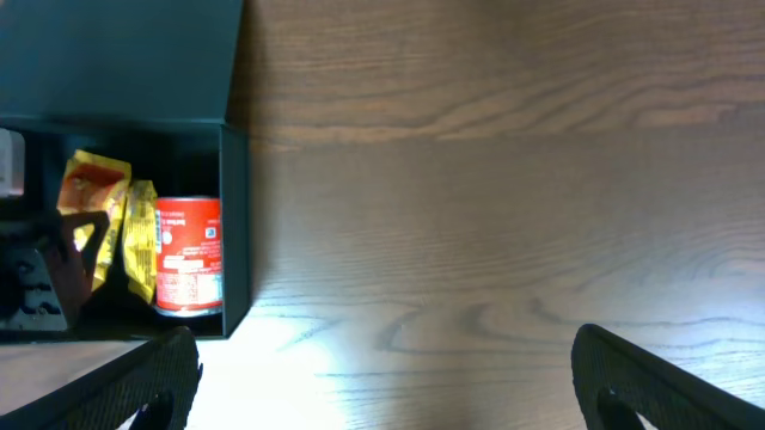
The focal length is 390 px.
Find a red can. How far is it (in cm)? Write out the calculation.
Location: (189, 256)
Edge pixels: (188, 198), (188, 315)
Apparent span = 315 - 198 = 117 px
True span ≈ 9.9 cm
Depth = focal length * true span / apparent span = 390 * 9.9 / 117 = 33.0 cm
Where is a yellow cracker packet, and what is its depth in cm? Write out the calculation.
Location: (139, 231)
Edge pixels: (138, 295), (140, 180)
Apparent span = sqrt((140 - 138)^2 + (295 - 180)^2) = 115 px
True span ≈ 10.5 cm
Depth = focal length * true span / apparent span = 390 * 10.5 / 115 = 35.6 cm
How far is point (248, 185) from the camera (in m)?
0.387
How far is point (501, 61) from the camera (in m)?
0.407
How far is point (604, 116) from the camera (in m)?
0.420
